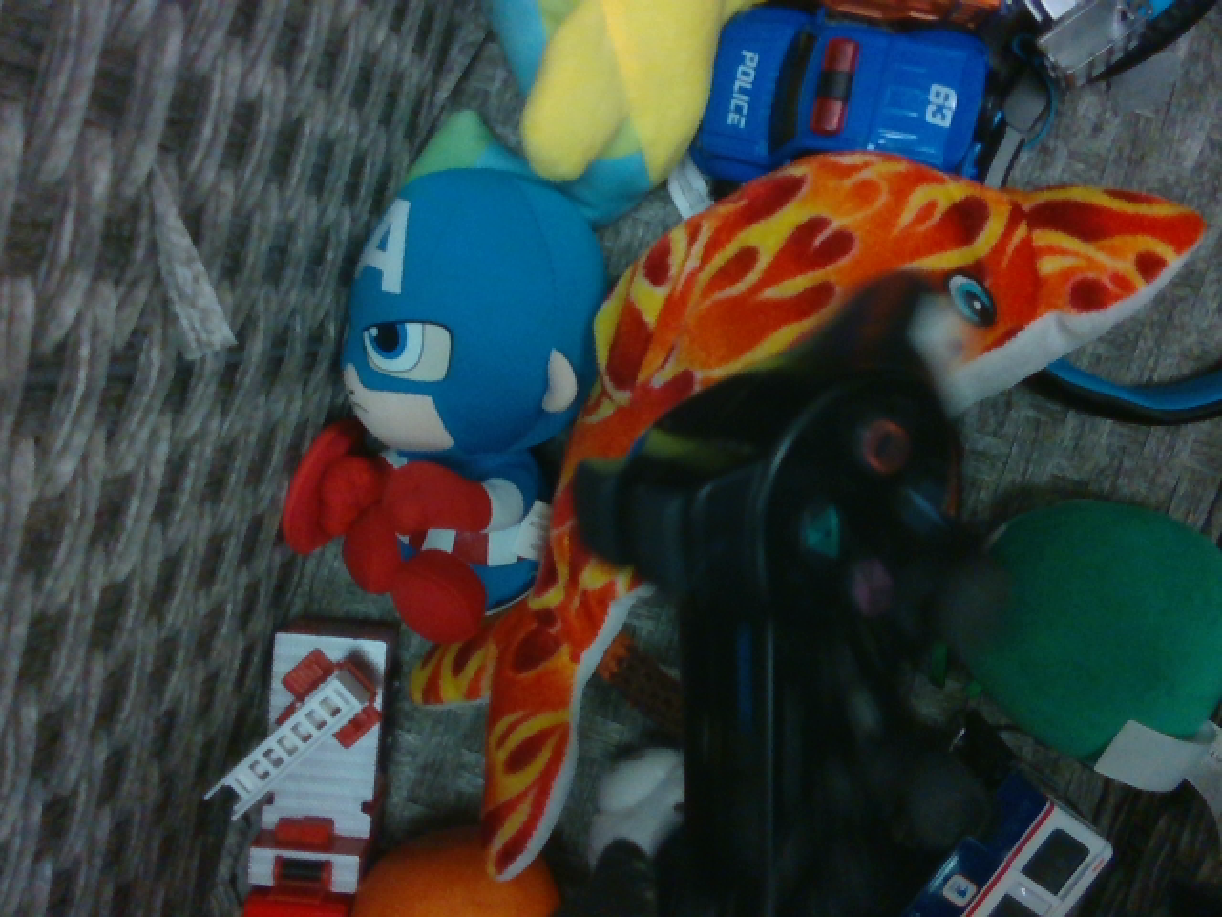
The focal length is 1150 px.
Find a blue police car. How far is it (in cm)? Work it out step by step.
Pixel: (842, 88)
Edges: (713, 89), (981, 119)
Apparent size = sqrt((981 - 713)^2 + (119 - 89)^2) = 270 px
Actual size ≈ 8.9 cm
Distance from the camera = focal length * actual size / apparent size = 1150 * 8.9 / 270 = 37.9 cm
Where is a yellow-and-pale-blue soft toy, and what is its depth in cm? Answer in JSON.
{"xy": [602, 96], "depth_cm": 36.8}
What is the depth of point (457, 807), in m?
0.497
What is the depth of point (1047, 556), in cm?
39.9
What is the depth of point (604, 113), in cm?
37.0
